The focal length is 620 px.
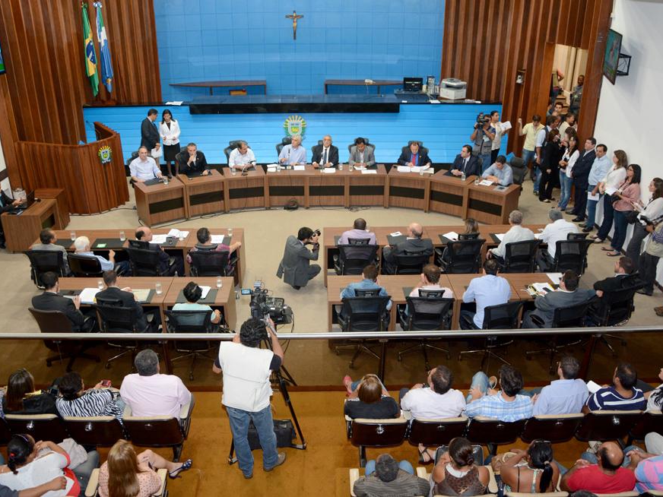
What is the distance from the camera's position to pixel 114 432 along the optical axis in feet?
15.8

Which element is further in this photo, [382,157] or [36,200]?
[382,157]

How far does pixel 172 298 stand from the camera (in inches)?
284

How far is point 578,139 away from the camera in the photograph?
12.0m

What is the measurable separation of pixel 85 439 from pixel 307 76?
513 inches

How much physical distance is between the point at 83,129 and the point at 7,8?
3358 millimetres

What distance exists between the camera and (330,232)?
30.6ft

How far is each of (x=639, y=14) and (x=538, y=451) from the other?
832cm

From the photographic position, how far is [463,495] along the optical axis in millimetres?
4103

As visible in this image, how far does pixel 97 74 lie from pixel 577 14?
10234 mm

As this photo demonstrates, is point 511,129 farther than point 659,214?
Yes

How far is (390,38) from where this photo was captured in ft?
52.3

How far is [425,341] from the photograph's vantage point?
20.0ft

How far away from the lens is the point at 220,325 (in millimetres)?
7210

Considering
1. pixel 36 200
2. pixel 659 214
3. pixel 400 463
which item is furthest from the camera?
pixel 36 200

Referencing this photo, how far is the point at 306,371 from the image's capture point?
19.3ft

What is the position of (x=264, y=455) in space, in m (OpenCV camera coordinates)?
(-0.54, 1.65, 4.97)

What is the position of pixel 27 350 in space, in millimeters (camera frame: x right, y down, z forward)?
(-2937, 989, 5958)

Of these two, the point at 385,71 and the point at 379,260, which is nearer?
the point at 379,260

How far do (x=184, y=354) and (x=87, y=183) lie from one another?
22.4 feet

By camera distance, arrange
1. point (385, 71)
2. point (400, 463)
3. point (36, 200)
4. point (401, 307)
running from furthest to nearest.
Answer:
point (385, 71) > point (36, 200) > point (401, 307) > point (400, 463)

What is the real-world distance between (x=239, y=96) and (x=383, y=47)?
412 centimetres

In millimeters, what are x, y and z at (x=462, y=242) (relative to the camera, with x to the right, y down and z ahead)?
(1748, -86, 8378)
